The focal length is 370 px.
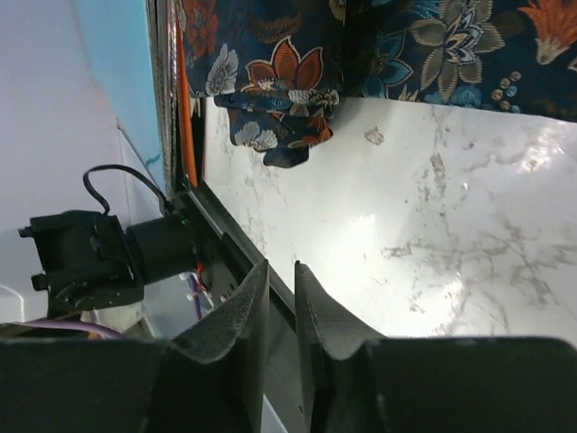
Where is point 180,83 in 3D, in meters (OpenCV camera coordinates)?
(-0.084, -0.103, 0.288)

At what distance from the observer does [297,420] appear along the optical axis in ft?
1.001

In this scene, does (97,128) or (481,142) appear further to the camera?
(97,128)

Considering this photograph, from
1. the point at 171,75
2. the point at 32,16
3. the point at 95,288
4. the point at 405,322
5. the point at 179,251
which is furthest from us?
the point at 32,16

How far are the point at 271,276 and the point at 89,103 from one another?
0.451 m

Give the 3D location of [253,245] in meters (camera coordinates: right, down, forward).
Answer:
(-0.029, 0.024, 0.303)

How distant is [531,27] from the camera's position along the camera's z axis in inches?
3.94

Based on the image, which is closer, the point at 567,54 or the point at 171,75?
the point at 567,54

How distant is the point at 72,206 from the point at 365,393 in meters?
0.719

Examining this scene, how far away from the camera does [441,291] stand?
15.9cm

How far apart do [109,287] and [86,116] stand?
36.8 centimetres

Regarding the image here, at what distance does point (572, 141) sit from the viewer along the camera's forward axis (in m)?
0.107

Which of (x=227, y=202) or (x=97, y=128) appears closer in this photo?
(x=227, y=202)

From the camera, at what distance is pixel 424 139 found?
14.7 centimetres

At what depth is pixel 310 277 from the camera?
0.407 ft

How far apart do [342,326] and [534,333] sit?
9.0cm

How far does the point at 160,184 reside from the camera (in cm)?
35.7

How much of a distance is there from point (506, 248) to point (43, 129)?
0.619 metres

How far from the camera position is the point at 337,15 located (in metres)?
0.128

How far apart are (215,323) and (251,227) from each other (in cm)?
21.1

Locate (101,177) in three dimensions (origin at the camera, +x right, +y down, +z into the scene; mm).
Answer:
(-326, -68, 642)

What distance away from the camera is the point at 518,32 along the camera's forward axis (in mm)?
104

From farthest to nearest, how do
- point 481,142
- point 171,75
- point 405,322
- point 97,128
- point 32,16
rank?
1. point 97,128
2. point 32,16
3. point 171,75
4. point 405,322
5. point 481,142
